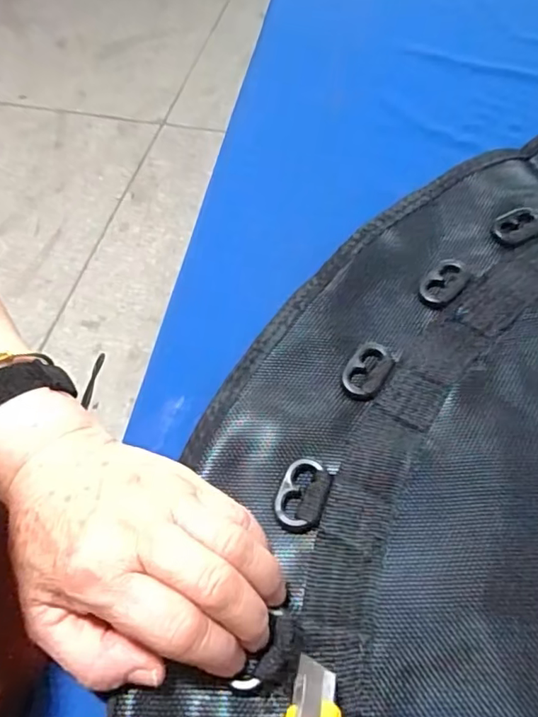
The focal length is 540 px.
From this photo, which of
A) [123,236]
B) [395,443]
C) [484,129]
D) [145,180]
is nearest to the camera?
[395,443]

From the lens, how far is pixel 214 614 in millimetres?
234

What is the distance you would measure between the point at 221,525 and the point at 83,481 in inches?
2.89

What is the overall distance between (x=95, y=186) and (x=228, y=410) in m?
1.378

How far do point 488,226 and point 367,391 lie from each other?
16.5 centimetres

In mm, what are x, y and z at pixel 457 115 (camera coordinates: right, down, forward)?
(176, -228, 488)

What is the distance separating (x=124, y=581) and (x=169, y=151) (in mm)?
1562

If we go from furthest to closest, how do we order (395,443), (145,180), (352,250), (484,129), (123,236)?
(145,180), (123,236), (484,129), (352,250), (395,443)

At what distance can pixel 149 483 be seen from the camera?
26.5cm

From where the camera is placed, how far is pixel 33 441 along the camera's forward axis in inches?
11.33

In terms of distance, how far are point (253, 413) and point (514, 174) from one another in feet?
0.968

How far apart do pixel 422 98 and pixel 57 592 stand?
1.643 ft

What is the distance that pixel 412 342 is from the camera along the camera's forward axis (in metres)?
0.352

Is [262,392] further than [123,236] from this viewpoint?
No

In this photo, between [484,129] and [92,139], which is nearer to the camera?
[484,129]

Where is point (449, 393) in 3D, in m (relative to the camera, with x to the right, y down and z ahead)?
(0.112, 0.021, 0.332)

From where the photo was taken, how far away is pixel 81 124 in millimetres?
1683

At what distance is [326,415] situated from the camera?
331 mm

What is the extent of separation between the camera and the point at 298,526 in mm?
295

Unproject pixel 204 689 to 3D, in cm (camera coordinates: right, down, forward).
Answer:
(-3.0, 15.5, 26.4)

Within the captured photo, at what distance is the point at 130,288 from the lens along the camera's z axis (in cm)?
130.9

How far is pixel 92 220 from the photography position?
147.6cm

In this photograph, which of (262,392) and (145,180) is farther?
(145,180)
